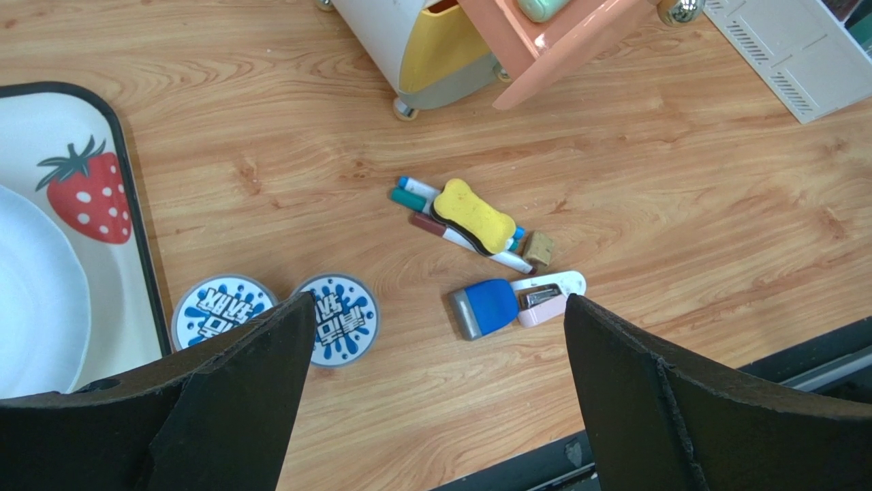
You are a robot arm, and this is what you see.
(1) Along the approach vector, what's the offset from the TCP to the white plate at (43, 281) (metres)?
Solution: 0.082
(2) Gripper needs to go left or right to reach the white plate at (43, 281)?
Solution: left
